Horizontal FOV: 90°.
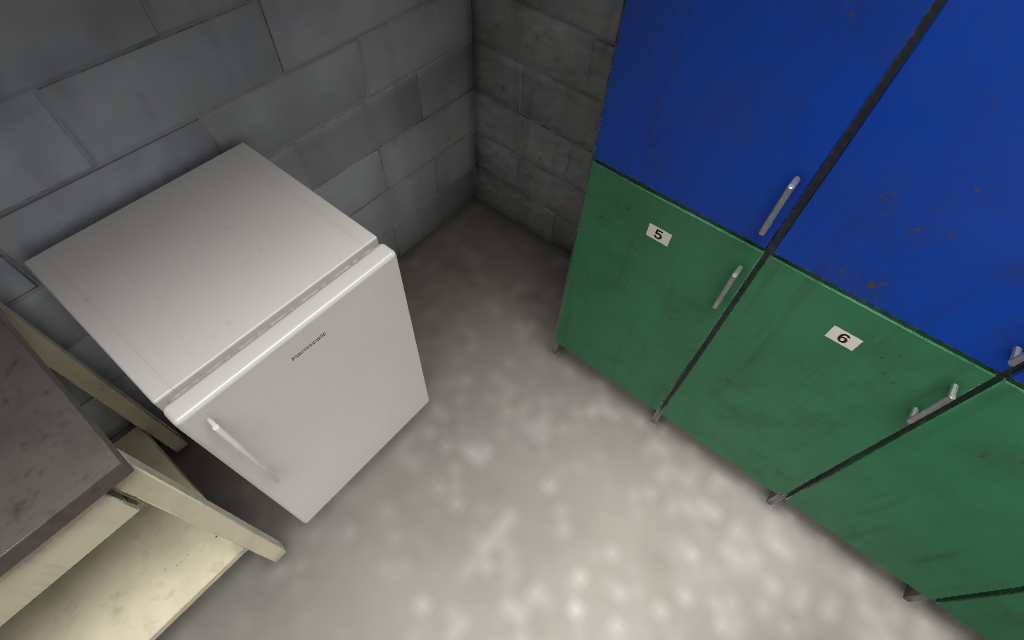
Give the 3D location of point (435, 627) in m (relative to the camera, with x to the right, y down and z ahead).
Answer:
(-0.222, 0.893, 1.483)

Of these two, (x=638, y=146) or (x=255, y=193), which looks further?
(x=255, y=193)

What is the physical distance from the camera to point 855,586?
5.206ft

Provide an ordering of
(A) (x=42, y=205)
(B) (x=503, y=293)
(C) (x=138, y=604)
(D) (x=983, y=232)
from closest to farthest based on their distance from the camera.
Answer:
(D) (x=983, y=232), (A) (x=42, y=205), (C) (x=138, y=604), (B) (x=503, y=293)

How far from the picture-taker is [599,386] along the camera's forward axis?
6.356 ft

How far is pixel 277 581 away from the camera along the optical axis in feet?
5.03

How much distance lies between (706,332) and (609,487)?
68.4 cm

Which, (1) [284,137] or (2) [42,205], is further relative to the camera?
(1) [284,137]

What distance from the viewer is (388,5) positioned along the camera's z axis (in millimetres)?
1496

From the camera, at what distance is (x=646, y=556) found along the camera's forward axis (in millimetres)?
1611

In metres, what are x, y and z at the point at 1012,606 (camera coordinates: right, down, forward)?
(1.242, 0.711, 1.268)

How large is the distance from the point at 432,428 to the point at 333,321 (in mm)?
804

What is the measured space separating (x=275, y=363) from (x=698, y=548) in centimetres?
138.5

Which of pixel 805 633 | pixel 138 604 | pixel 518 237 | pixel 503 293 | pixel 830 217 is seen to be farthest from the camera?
pixel 518 237

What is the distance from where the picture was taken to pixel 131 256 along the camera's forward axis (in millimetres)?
1121

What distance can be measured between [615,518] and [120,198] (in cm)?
164.1

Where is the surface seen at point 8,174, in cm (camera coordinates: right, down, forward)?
(-100.4, -29.0, 101.8)

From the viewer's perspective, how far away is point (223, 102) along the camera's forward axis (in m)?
1.28

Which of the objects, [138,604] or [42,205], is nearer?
[42,205]

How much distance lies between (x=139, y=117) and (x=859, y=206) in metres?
1.49

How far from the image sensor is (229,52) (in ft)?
4.00

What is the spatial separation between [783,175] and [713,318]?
1.439 feet

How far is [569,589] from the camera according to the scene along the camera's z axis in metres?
1.55
